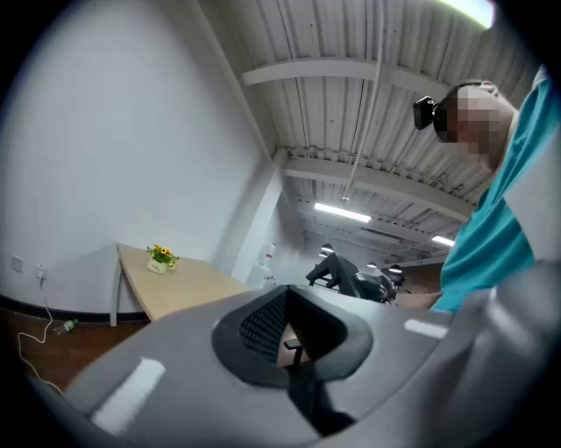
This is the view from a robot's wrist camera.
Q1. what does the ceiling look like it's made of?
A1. corrugated metal

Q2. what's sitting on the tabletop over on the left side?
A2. a small pot of yellow flowers

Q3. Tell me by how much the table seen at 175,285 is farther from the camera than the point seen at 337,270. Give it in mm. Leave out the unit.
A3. 317

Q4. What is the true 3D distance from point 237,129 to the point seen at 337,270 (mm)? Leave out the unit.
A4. 1656

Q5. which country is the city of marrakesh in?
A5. marrakesh is in morocco.

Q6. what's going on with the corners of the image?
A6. they're dark, like a fisheye vignette

